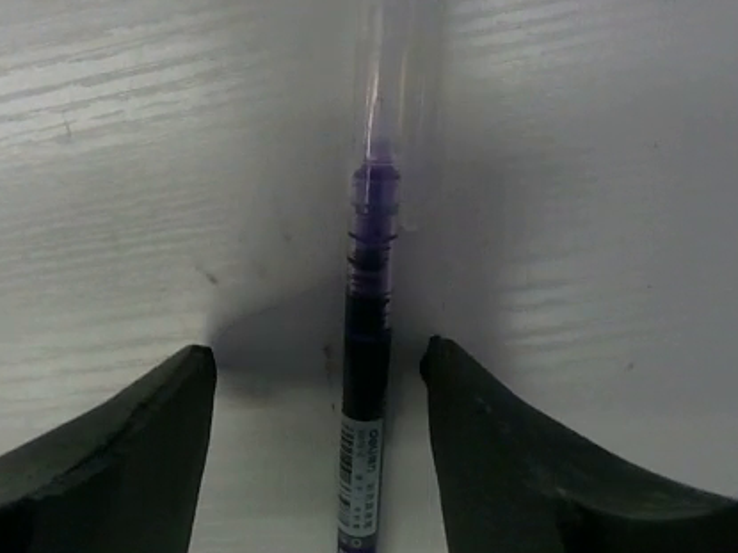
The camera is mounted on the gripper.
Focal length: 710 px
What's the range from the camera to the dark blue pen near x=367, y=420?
About 14.9 cm

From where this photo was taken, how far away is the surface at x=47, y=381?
About 15.5 cm

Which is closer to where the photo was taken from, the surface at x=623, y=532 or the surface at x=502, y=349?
The surface at x=623, y=532

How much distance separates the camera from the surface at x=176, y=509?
About 11.2 cm

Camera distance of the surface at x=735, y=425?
About 15.8 cm

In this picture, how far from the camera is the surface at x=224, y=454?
About 16.1 cm

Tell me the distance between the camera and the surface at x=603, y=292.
About 14.8 cm

